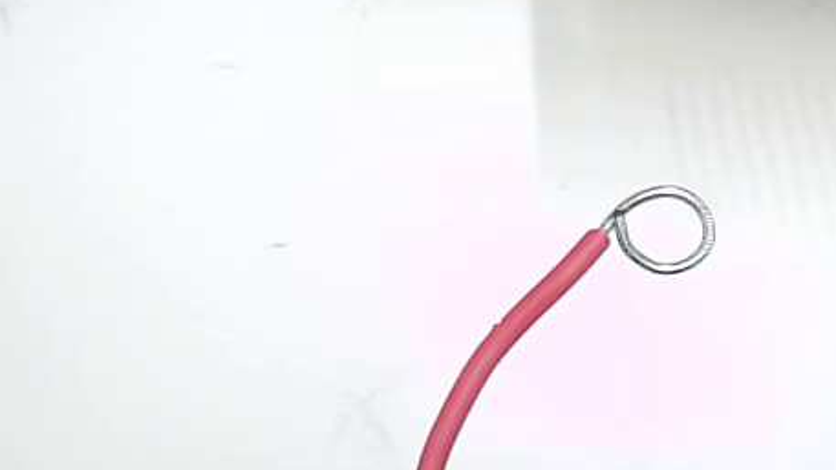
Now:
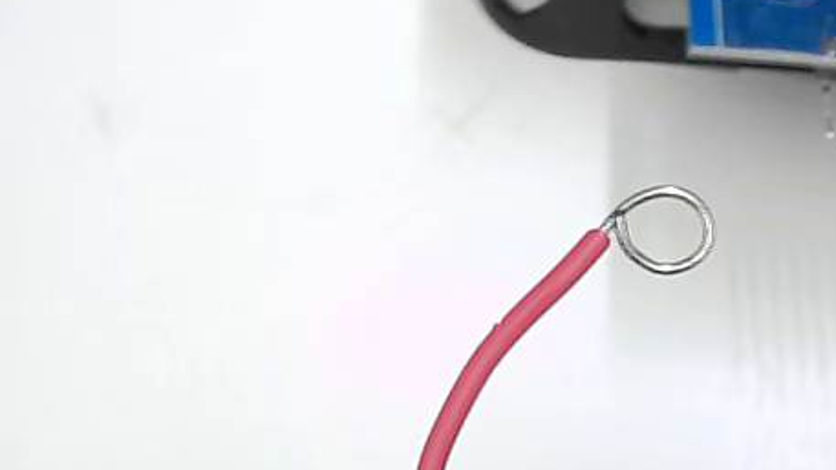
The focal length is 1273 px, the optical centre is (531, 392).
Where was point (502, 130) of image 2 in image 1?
out of view
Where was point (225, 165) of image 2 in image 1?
[126, 44]
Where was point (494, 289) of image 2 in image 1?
[413, 138]
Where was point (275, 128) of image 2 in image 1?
[178, 7]
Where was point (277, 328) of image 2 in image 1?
[178, 191]
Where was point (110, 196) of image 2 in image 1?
[6, 84]
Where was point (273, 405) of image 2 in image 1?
[174, 267]
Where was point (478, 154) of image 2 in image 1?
[391, 14]
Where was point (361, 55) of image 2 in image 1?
out of view
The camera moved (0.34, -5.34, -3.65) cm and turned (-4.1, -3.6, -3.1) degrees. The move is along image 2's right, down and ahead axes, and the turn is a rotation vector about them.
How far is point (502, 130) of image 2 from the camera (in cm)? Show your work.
Same point in image 1: out of view, so can't triangulate
Depth ≈ 33.3 cm
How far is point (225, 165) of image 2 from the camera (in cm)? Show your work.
Same point in image 1: (126, 44)
Lens distortion: too large to triangulate
Depth ≈ 33.1 cm
